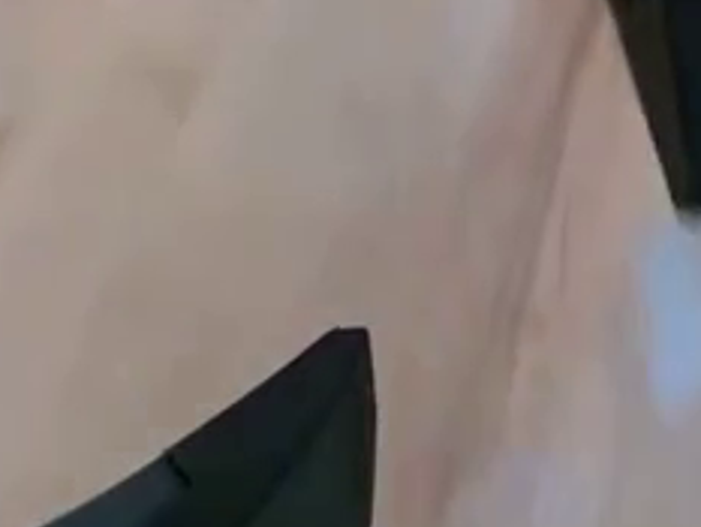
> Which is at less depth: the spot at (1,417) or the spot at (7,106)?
The spot at (1,417)
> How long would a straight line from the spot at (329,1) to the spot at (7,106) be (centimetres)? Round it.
12 cm
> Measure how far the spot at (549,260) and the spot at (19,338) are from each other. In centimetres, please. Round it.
17 cm
